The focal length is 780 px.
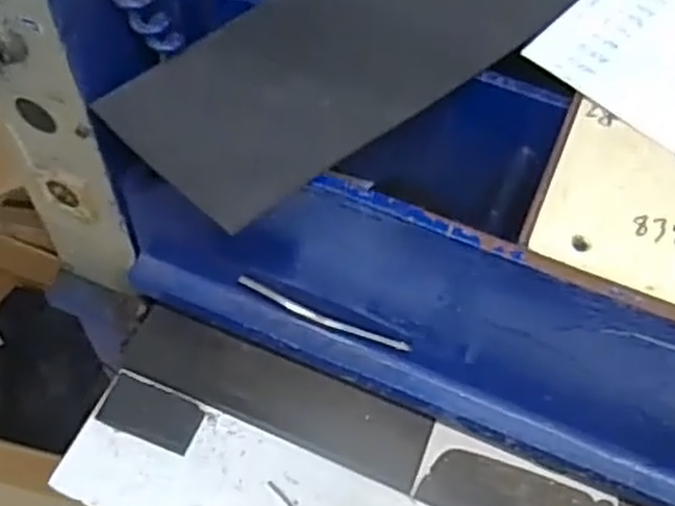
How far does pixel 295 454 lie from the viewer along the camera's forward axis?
685 mm

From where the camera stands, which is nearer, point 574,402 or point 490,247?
point 490,247

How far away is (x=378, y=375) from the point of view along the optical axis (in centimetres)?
63.9

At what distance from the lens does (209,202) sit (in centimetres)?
47.6

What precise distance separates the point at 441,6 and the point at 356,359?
0.28 metres

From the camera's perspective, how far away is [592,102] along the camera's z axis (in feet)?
1.80

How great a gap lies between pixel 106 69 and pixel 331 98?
15.3 cm

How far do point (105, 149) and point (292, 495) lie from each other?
326 millimetres

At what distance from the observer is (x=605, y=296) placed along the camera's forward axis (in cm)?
45.7

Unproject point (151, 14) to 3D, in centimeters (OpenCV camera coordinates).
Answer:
(-12.9, -16.5, 55.0)

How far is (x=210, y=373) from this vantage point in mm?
727

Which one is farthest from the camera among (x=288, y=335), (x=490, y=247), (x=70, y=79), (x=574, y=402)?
(x=288, y=335)

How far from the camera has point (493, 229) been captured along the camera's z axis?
0.58 m

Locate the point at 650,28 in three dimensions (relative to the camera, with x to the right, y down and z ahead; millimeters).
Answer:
(237, -168, 596)

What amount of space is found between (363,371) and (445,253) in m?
0.18

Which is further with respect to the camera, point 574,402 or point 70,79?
point 574,402

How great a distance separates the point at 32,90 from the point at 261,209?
0.20 metres

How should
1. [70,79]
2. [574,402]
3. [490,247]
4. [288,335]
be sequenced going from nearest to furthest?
[490,247] < [70,79] < [574,402] < [288,335]

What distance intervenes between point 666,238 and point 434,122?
203 mm

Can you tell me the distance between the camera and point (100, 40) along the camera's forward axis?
0.52 metres

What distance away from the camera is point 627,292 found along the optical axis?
0.46m

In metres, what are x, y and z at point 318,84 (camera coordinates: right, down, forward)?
(-0.013, -0.113, 0.537)
